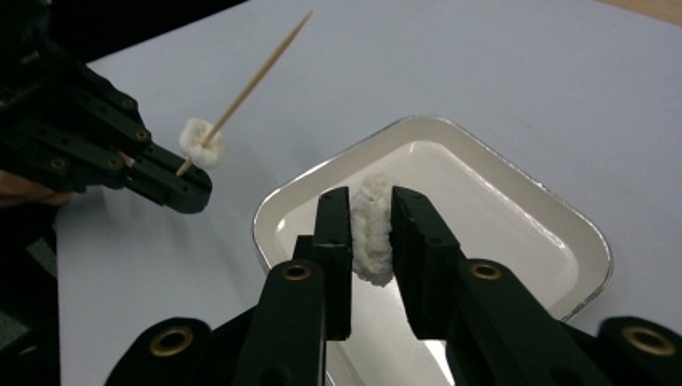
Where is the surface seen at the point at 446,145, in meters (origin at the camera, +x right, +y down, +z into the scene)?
(0.073, -0.032, 0.239)

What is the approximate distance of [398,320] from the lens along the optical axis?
176 millimetres

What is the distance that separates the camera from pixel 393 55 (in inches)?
12.84

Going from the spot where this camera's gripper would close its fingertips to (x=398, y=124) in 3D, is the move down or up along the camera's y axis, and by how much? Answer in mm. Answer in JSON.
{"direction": "up", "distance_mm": 53}

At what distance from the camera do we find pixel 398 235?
9.2 centimetres

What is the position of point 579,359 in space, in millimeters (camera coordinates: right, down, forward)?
(33, 23, 48)

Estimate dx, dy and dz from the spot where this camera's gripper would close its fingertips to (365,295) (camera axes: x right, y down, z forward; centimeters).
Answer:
(0.5, 4.8, 7.5)

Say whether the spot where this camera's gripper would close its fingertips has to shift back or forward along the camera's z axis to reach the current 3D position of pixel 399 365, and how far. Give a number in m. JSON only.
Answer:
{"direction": "forward", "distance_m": 0.051}

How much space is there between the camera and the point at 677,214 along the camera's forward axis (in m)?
0.189

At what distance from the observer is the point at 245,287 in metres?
0.204

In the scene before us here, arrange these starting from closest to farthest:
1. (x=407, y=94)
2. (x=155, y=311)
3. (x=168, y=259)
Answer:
(x=155, y=311), (x=168, y=259), (x=407, y=94)

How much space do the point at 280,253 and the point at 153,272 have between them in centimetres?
8.4

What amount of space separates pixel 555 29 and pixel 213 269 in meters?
0.346

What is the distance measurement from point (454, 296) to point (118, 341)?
204 mm

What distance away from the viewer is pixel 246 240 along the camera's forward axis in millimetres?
224

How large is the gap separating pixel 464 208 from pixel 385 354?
0.097 metres

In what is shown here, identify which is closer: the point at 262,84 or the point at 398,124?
the point at 398,124

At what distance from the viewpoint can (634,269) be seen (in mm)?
176

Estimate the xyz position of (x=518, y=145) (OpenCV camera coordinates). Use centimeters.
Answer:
(12.1, -3.2, 23.6)

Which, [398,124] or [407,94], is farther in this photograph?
[407,94]

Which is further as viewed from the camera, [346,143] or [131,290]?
[346,143]

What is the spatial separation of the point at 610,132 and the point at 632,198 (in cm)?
5.5

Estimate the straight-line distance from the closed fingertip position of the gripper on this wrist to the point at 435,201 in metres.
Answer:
0.116

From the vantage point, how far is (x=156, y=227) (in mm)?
243

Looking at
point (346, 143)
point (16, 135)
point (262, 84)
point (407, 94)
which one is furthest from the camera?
point (262, 84)

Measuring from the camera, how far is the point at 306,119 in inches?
11.38

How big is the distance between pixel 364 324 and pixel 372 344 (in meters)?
0.011
